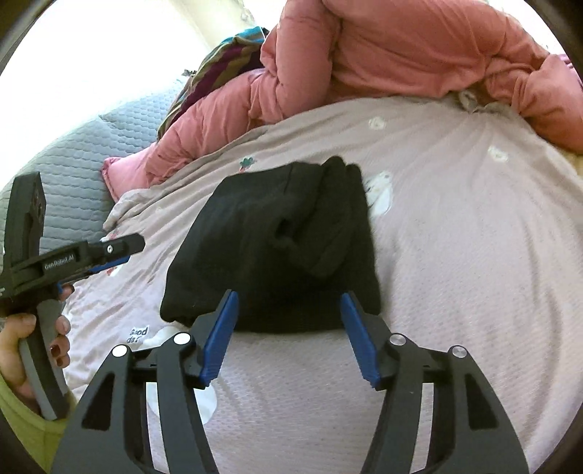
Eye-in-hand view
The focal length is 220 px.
Q: Is the distance from the camera to point (439, 266) smaller than the distance from the camera to point (171, 279)?
A: Yep
Q: I want to know how far point (249, 266) is from the camera. Measure in centimetres.
A: About 16.6 centimeters
Q: Check whether point (147, 265) lies at a greater depth than point (245, 75).
A: Nope
Q: Is the camera closer to point (405, 212) than to point (468, 285)?
A: Nope
Q: How long would a straight line from point (439, 266) to point (405, 212) be (centimetres)?
A: About 7.9 centimeters
